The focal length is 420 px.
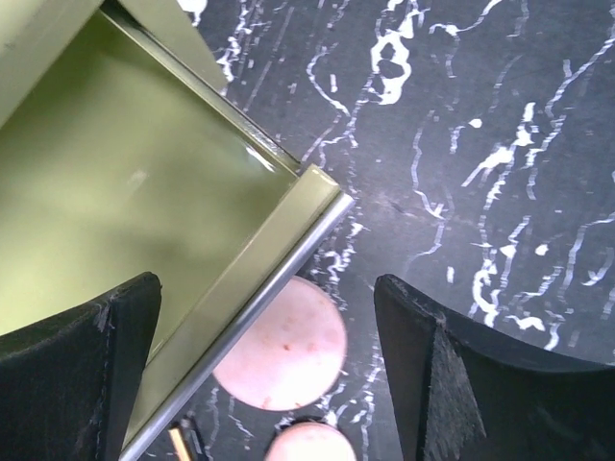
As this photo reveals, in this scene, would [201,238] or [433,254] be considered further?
[433,254]

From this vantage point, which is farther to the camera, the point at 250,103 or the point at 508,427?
the point at 250,103

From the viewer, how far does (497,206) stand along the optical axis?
26.6cm

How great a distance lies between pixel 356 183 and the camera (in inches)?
10.34

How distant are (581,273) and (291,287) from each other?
0.185m

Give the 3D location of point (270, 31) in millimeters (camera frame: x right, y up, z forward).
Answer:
(-23, 121, 252)

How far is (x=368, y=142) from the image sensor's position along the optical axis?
26.0 cm

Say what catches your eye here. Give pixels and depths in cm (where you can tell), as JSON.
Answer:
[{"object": "larger disc", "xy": [286, 349], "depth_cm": 25.8}, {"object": "smaller disc", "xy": [311, 445]}]

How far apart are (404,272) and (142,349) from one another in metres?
0.181

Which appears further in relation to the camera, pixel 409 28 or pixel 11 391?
pixel 409 28

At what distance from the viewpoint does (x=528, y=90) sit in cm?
26.0

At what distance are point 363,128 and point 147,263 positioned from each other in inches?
5.99

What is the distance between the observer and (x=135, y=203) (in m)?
0.179

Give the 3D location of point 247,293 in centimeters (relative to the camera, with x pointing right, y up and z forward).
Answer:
(-1.9, -1.9, 12.8)

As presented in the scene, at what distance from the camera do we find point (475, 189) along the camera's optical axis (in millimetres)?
265

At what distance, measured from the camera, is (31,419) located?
7.1cm

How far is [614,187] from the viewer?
26.7cm

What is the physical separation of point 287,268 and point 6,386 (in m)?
0.078
